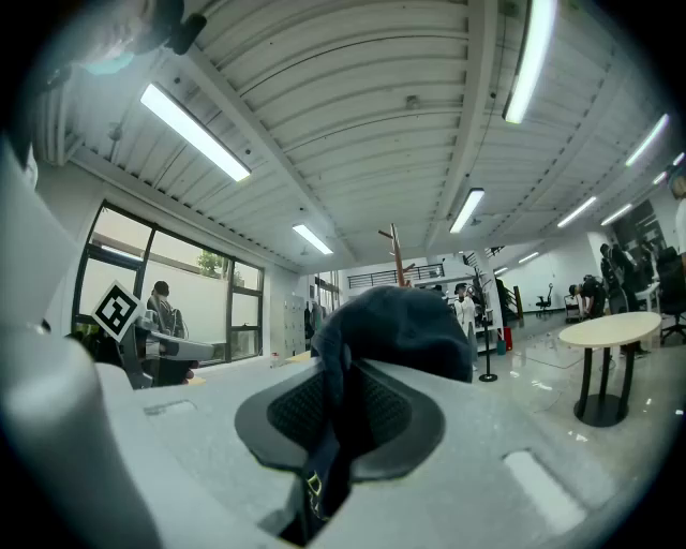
what is distance of point (285, 253) to the camera
(Unit: feet)
12.7 feet
What's the depth to point (271, 238)? (Unit: feet)
10.2 feet
Given point (195, 265) and point (259, 309), return the one farther from the camera.
point (259, 309)
Give the 3D distance separating point (206, 241) and point (407, 198). (Unit: feet)
11.5 feet
